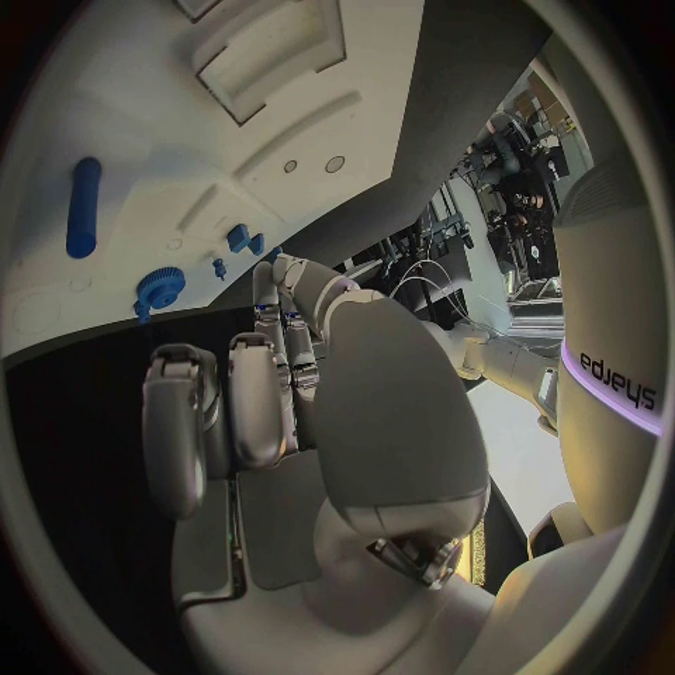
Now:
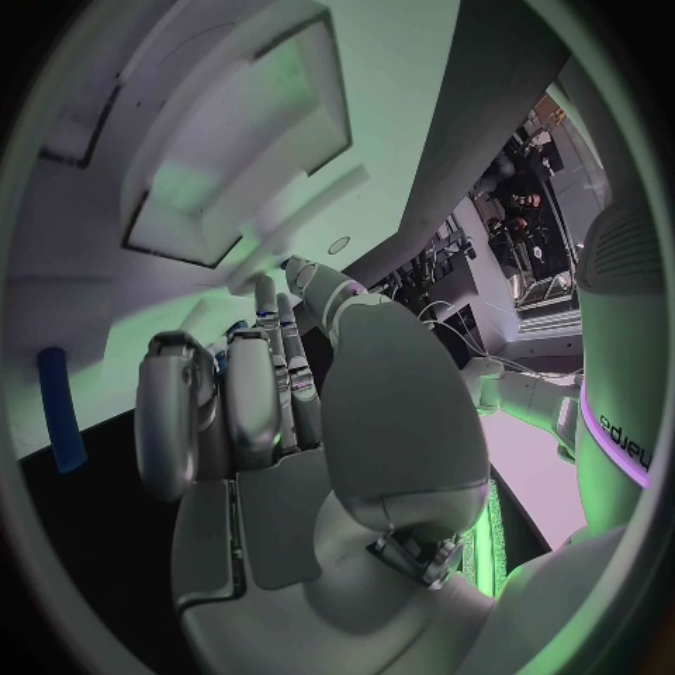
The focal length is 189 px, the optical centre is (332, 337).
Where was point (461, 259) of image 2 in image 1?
[458, 244]
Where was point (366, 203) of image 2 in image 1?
[359, 129]
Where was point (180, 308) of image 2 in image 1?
[195, 186]
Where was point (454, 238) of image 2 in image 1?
[452, 221]
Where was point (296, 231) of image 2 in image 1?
[300, 133]
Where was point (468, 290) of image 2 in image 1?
[463, 275]
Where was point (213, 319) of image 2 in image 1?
[219, 211]
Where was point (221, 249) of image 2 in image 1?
[249, 113]
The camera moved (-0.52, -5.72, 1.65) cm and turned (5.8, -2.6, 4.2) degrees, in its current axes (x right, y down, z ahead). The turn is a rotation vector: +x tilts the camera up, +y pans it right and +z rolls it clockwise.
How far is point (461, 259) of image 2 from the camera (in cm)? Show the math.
Same point in image 1: (458, 244)
Lens distortion: too large to triangulate
Depth ≈ 126.6 cm
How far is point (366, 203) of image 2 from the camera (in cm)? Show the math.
Same point in image 1: (359, 129)
Lens distortion: too large to triangulate
Depth ≈ 12.6 cm
